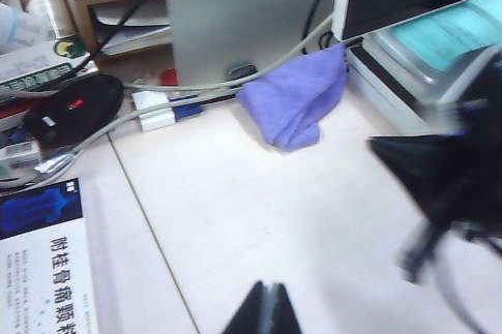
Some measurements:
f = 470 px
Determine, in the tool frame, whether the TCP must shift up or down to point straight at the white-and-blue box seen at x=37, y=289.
down
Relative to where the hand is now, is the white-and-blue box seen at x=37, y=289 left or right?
left
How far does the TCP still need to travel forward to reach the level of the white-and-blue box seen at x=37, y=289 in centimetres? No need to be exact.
approx. 21 cm
